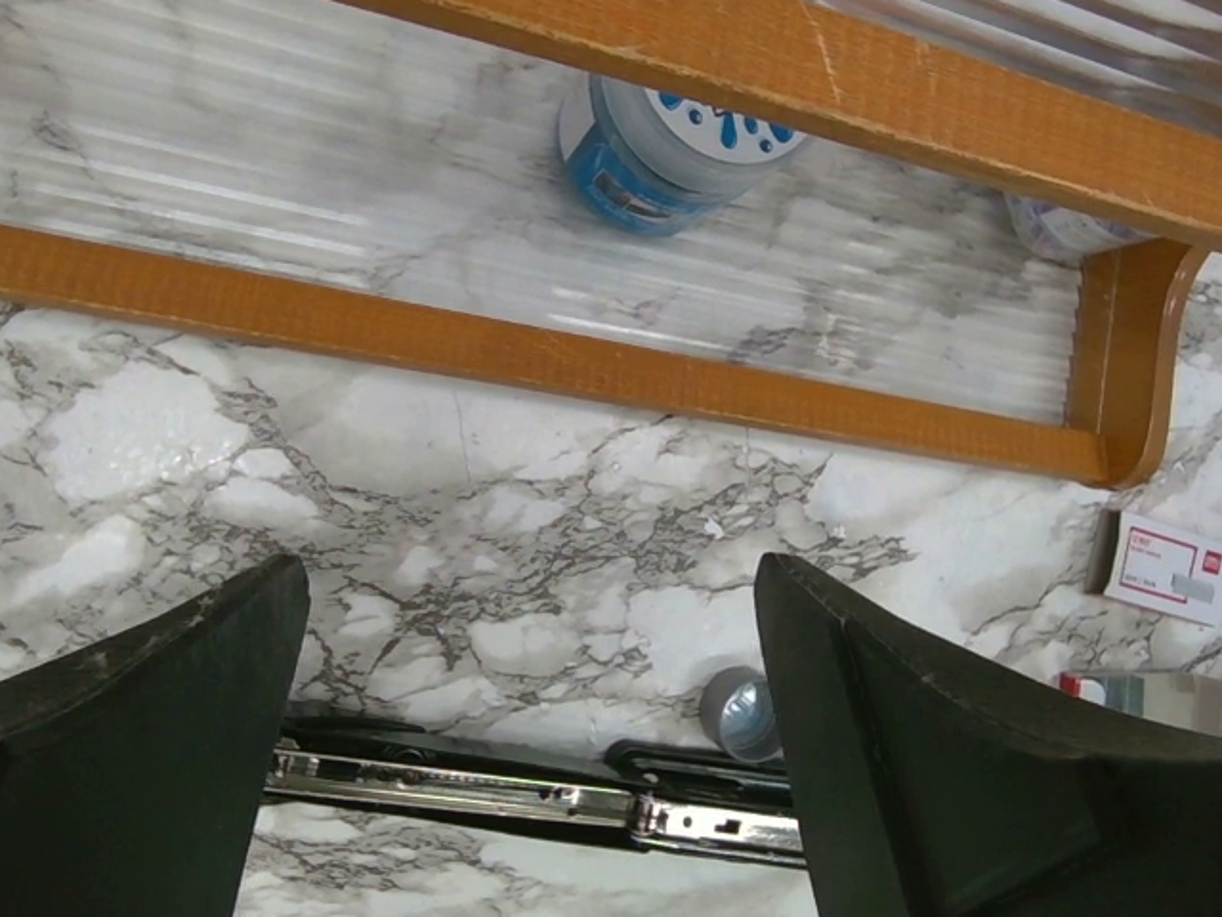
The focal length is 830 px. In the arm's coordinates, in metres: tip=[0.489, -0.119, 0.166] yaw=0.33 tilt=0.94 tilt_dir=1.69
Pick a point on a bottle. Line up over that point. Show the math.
Bottle: pixel (665, 144)
Going straight down, the gripper lands at: (433, 536)
Error right in the picture ≈ 0.050 m
Error up in the picture ≈ 0.110 m
Picture right, in the arm's axes = (cos(yaw), sin(yaw)) = (cos(0.33), sin(0.33)) = (0.946, 0.324)
Picture up, in the arm's axes = (-sin(yaw), cos(yaw)) = (-0.324, 0.946)
Move = error right × picture right + error up × picture up = 0.050 × (0.946, 0.324) + 0.110 × (-0.324, 0.946) = (0.012, 0.120) m
Target = tip + move = (0.489, -0.119) + (0.012, 0.120) = (0.501, 0.001) m
Length of the move = √(0.012² + 0.120²) = 0.121 m
Lined up to begin with (within 0.02 m)? 0.121 ≥ 0.02, so no
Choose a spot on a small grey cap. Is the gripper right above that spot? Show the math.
Small grey cap: pixel (741, 711)
Going straight down, the gripper lands at: (433, 536)
Error right in the picture ≈ 0.115 m
Error up in the picture ≈ -0.067 m
Picture right, in the arm's axes = (cos(yaw), sin(yaw)) = (cos(0.33), sin(0.33)) = (0.946, 0.324)
Picture up, in the arm's axes = (-sin(yaw), cos(yaw)) = (-0.324, 0.946)
Move = error right × picture right + error up × picture up = 0.115 × (0.946, 0.324) + (-0.067) × (-0.324, 0.946) = (0.130, -0.026) m
Target = tip + move = (0.489, -0.119) + (0.130, -0.026) = (0.619, -0.145) m
Length of the move = √(0.130² + (-0.026)²) = 0.133 m
Lined up (within 0.02 m)? 0.133 ≥ 0.02, so no
